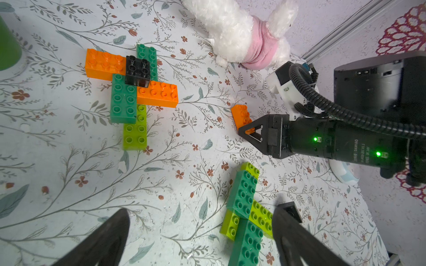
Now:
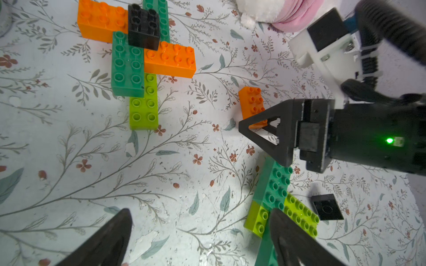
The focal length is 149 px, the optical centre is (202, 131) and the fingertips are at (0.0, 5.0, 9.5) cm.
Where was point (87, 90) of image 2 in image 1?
[87, 117]
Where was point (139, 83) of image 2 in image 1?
[132, 113]
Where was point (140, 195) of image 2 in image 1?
[130, 206]
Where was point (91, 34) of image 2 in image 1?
[94, 74]
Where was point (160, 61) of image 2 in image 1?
[149, 96]
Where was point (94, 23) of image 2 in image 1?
[98, 68]
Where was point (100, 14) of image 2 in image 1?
[103, 61]
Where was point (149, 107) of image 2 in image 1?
[139, 131]
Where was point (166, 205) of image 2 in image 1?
[152, 214]
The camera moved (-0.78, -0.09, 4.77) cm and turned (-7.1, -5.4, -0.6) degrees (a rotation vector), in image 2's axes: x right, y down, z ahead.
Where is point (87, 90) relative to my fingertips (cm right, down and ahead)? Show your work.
Match in image 1: (87, 117)
Lens distortion: small
With the camera's turn undone = (87, 117) rotated by (7.1, 5.4, 0.6) degrees = (106, 98)
Disparity in x = 106 - 87 = 19 px
Pixels from centre = 106 - 202 = -96 px
Depth = (focal length × move right - pixels from centre × move ahead) / disparity = (149 × (-0.78) - (-96) × 4.77) / 19 = (-116.22 - (-457.92)) / 19 = 341.7 / 19 = 18.0 cm
Right of the camera ≈ -13.8 cm
Down from the camera ≈ -4.7 cm
Offset = (right, down, depth) - fingertips = (-13.8, -4.7, 18.0) - (0.0, 5.0, 9.5) = (-13.8, -9.7, 8.5) cm
Is that point where the fingertips would close? no
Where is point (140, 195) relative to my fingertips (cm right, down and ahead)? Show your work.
Match in image 1: (130, 206)
Lens distortion: small
With the camera's turn undone = (130, 206) rotated by (7.1, 5.4, 0.6) degrees = (149, 181)
Disparity in y = 181 - 195 = -14 px
Pixels from centre = 181 - 131 = 50 px
Depth = (focal length × move down - pixels from centre × move ahead) / disparity = (149 × (-0.09) - 50 × 4.77) / (-14) = (-13.41 - 238.5) / (-14) = -251.91 / (-14) = 18.0 cm
Right of the camera ≈ -7.4 cm
Down from the camera ≈ 7.2 cm
Offset = (right, down, depth) - fingertips = (-7.4, 7.2, 18.0) - (0.0, 5.0, 9.5) = (-7.4, 2.2, 8.5) cm
Is that point where the fingertips would close? no
